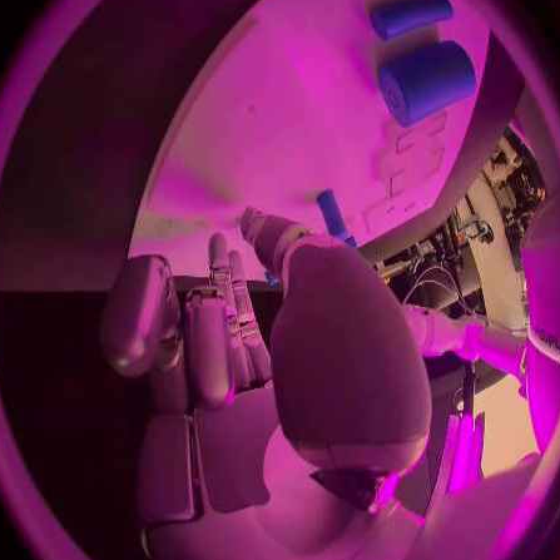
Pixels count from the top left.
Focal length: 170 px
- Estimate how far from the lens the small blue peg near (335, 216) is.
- 133 mm.
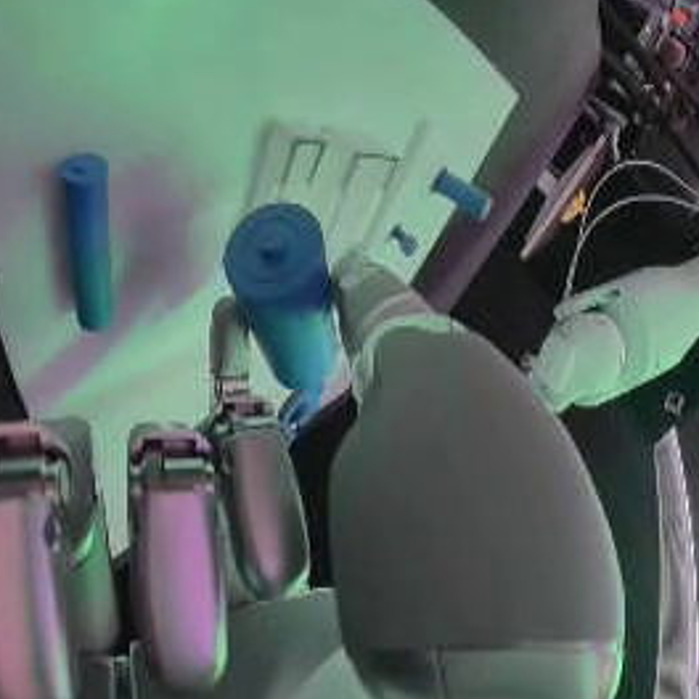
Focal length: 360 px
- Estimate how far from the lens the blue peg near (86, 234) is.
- 82 mm.
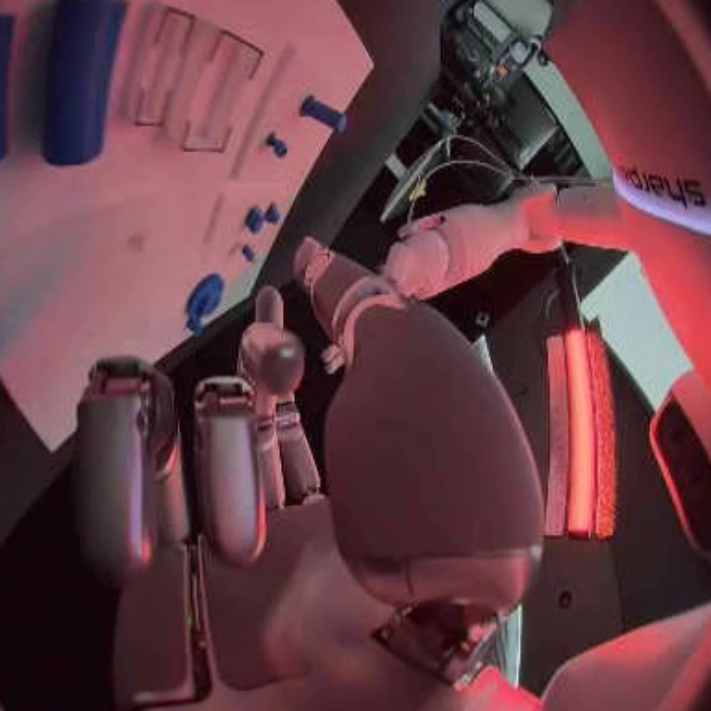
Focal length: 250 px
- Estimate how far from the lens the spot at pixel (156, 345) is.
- 254 mm.
